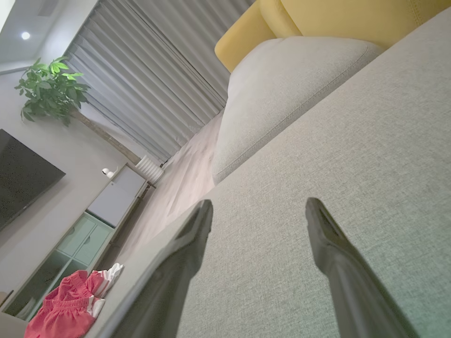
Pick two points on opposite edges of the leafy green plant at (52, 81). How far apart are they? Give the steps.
Actual size ≈ 70.2 cm
Edges: (47, 116), (56, 59)
Size in pixels = √((56 - 47)² + (116 - 59)²) = 58 px
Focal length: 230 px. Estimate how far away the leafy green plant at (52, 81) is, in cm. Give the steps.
Depth = focal length · actual size / size in pixels = 230 · 70.2 / 58 = 278.4 cm
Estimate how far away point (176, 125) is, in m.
3.815
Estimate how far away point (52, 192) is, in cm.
237.8
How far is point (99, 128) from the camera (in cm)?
311.2
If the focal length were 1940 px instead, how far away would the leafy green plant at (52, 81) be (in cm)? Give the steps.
Depth = focal length · actual size / size in pixels = 1940 · 70.2 / 58 = 2348.1 cm
